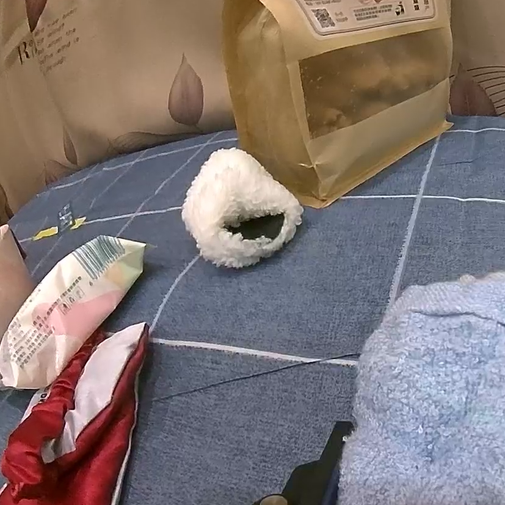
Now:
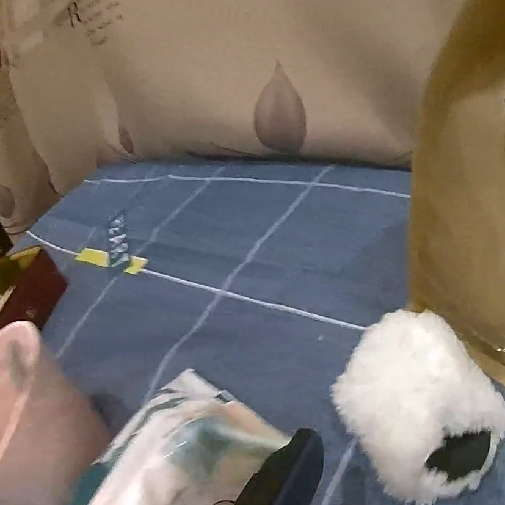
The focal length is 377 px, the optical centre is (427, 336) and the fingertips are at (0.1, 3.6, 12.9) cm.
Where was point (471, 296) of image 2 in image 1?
[271, 143]
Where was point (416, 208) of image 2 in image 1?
[236, 103]
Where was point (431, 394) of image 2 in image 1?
[223, 176]
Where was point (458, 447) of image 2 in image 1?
[258, 227]
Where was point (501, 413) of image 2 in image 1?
[289, 201]
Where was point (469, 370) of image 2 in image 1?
[259, 173]
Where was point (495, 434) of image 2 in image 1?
[288, 218]
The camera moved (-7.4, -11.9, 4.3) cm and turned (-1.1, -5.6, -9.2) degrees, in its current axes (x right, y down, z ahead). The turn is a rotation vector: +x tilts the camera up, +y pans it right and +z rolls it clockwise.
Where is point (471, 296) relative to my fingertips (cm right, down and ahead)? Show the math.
In image 1: (271, 143)
Lens distortion: too large to triangulate
Depth by eye ≈ 15.7 cm
Right of the camera = (x − centre x) × depth / focal length = (471 − 427) × 15.7 / 377 = 1.8 cm
Down from the camera = (y − centre y) × depth / focal length = (296 − 336) × 15.7 / 377 = -1.7 cm
Offset = (right, down, depth) − fingertips = (1.8, -1.7, 15.7) − (0.1, 3.6, 12.9) = (1.7, -5.3, 2.8) cm
Would closing now pinch that exact spot? no
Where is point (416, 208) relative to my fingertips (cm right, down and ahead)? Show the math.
In image 1: (236, 103)
Lens distortion: too large to triangulate
Depth by eye ≈ 14.5 cm
Right of the camera ≈ -0.4 cm
Down from the camera ≈ -5.1 cm
Offset = (right, down, depth) − fingertips = (-0.4, -5.1, 14.5) − (0.1, 3.6, 12.9) = (-0.5, -8.7, 1.6) cm
Would closing now pinch that exact spot? no
